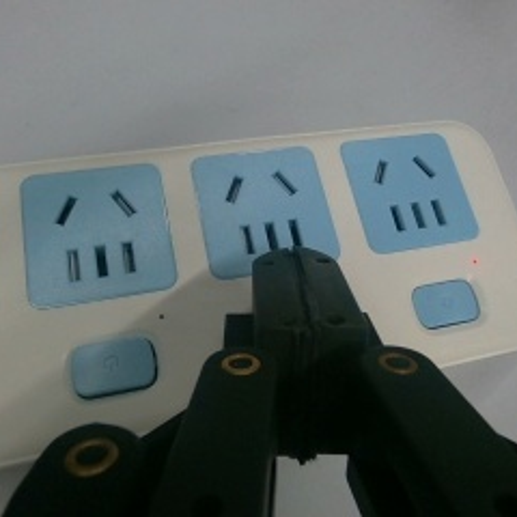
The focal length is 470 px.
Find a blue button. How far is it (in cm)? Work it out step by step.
Location: (446, 304)
Endpoints: (442, 284), (449, 324)
Size in the image = sqrt((449 - 442)^2 + (324 - 284)^2) = 41 px
Real size ≈ 1.1 cm
Depth = focal length * real size / size in the image = 470 * 1.1 / 41 = 12.6 cm
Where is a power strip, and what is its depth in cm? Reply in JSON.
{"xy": [61, 268], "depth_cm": 10.9}
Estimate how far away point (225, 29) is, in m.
0.179
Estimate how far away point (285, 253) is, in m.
0.111
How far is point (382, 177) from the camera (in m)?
0.131
